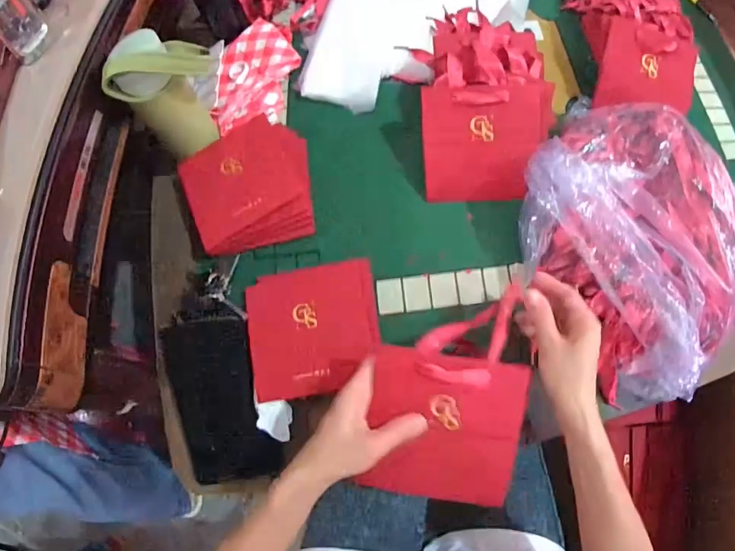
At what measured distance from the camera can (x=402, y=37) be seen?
0.617 metres

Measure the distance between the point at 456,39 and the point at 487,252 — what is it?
0.284 m

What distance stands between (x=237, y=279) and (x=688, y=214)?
0.527 meters

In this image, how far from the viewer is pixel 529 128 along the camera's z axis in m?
0.509

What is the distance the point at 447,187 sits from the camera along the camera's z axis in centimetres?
53.7

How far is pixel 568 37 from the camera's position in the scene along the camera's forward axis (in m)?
0.614

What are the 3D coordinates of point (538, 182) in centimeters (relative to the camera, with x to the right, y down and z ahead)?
(17.7, -9.6, 45.9)

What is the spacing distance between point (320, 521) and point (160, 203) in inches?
19.04

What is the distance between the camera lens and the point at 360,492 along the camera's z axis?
0.571 m

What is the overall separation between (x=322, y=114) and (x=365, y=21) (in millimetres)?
172

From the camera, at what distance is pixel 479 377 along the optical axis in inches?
15.83

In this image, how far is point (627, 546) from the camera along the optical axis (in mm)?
334

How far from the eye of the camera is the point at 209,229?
21.38 inches

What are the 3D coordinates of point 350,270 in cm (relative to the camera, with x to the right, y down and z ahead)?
(-2.0, -0.5, 54.5)

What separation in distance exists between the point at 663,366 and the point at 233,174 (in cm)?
53.8

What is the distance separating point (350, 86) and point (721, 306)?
0.539m

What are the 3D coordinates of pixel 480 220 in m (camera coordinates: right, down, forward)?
(0.134, -0.065, 0.543)

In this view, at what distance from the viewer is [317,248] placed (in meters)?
0.574
